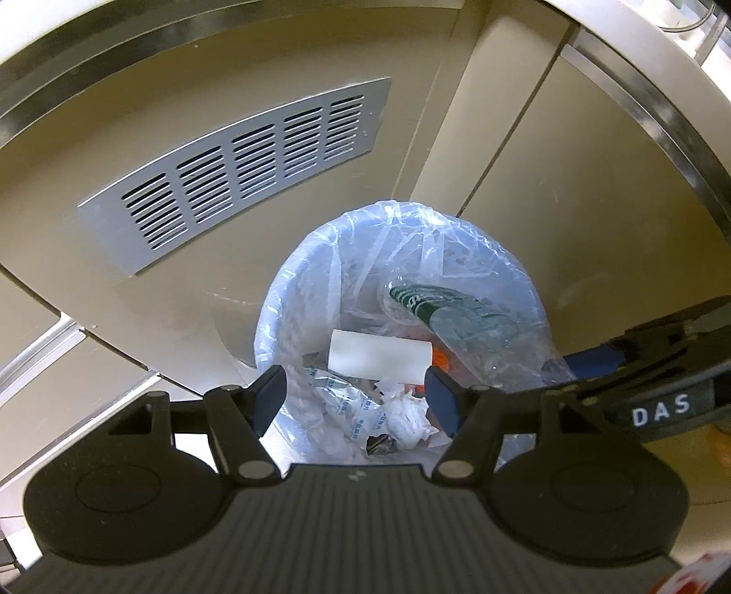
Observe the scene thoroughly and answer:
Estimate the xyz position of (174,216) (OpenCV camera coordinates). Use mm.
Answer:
(-120, -48, 198)

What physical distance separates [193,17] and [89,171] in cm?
9.0

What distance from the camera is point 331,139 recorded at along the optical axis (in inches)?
9.56

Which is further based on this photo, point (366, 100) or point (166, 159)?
point (366, 100)

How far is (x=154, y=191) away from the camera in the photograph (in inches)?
6.71

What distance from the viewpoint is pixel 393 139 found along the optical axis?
0.30 metres

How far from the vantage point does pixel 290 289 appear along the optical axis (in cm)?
25.1

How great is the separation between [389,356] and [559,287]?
0.652 ft

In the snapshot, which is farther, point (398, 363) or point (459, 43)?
point (398, 363)

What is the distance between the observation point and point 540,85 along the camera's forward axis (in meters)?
0.22

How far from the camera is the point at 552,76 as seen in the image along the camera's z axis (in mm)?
204

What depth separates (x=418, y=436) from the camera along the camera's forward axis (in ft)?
1.10

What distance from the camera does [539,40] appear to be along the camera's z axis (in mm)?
190

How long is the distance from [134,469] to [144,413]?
32 millimetres

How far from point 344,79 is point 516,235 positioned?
0.24m

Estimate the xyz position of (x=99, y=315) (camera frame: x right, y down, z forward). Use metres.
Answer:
(-0.198, 0.020, 0.208)

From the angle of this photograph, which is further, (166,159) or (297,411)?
(297,411)

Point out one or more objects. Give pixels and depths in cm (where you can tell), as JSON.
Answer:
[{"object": "metal rail", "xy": [663, 119]}, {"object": "pale blue perforated bin", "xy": [274, 293], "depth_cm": 24.3}, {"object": "grey vent grille", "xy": [238, 169], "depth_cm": 20.6}, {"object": "blurred white cylinder", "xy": [379, 361], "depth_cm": 35.3}]
